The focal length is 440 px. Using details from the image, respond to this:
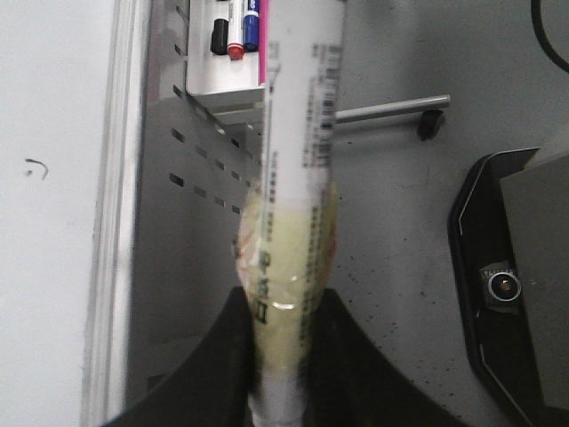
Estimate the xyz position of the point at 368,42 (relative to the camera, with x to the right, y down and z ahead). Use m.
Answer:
(0.230, -0.424, 1.216)

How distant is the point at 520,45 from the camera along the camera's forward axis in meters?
1.09

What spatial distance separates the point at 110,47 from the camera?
9.80 inches

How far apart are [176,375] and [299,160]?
2.06 inches

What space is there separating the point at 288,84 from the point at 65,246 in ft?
0.55

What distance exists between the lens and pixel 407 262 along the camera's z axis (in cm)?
103.8

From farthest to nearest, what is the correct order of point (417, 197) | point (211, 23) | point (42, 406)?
point (417, 197)
point (211, 23)
point (42, 406)

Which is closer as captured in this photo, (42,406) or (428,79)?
(42,406)

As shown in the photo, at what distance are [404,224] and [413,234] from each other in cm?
3.1

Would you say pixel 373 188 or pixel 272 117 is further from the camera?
pixel 373 188

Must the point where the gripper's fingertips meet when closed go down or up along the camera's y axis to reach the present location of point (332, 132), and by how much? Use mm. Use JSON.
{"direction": "up", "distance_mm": 48}

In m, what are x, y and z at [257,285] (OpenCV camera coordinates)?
(-0.007, 0.023, 0.111)

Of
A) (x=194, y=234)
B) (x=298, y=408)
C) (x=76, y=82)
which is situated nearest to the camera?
(x=298, y=408)

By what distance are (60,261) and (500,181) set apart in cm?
80.3

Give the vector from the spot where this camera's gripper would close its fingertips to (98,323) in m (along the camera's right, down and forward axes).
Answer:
(-0.090, 0.028, 0.097)

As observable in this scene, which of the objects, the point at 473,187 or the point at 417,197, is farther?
the point at 417,197

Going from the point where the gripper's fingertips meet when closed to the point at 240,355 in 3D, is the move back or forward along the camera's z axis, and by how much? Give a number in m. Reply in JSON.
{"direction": "back", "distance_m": 0.036}

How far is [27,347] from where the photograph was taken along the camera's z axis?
20.0 cm

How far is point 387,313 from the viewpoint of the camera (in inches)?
40.36

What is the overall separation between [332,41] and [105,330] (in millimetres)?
180

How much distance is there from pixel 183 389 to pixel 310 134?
2.32 inches

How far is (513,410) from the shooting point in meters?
0.81

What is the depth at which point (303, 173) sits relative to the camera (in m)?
0.10

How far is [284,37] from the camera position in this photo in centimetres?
9.6

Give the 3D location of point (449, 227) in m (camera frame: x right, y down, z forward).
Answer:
(0.371, 0.071, 0.994)

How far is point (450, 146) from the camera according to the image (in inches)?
42.37

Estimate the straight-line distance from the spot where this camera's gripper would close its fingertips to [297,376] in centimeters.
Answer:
1.6
